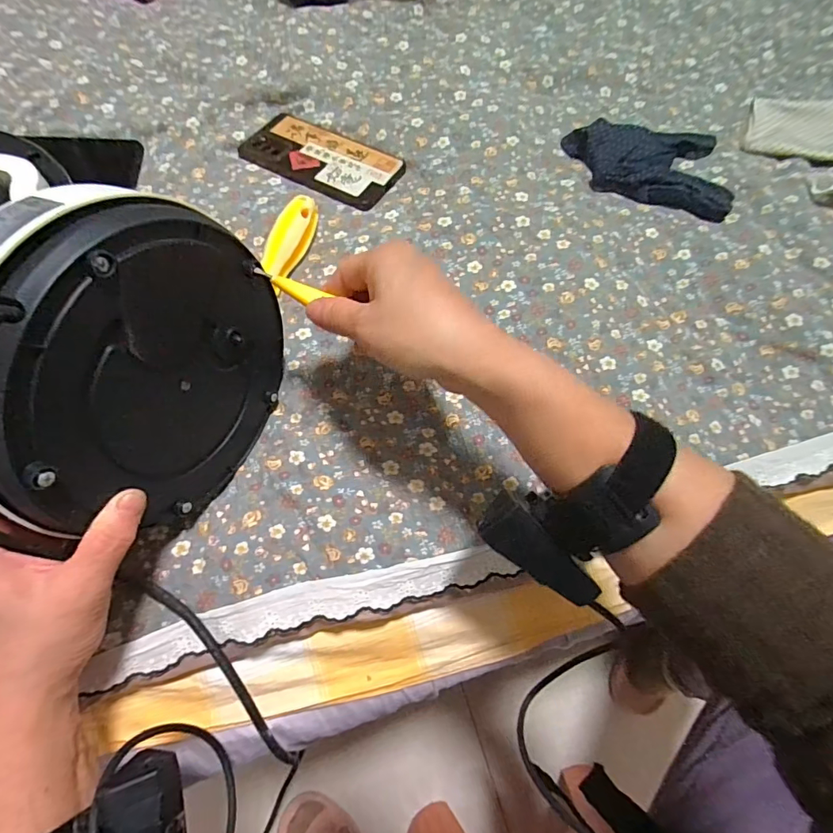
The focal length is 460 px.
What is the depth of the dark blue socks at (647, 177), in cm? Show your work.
Opposite edges: (560, 147), (732, 194)
Physical size across the line of sight ≈ 17.5 cm
Size in the image = √((732 - 560)² + (194 - 147)²) = 178 px
Depth = focal length · physical size / size in the image = 460 · 17.5 / 178 = 45.2 cm
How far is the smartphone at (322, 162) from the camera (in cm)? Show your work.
Opposite edges: (253, 133), (390, 189)
Physical size across the line of sight ≈ 15.1 cm
Size in the image = √((390 - 253)² + (189 - 133)²) = 148 px
Depth = focal length · physical size / size in the image = 460 · 15.1 / 148 = 46.9 cm
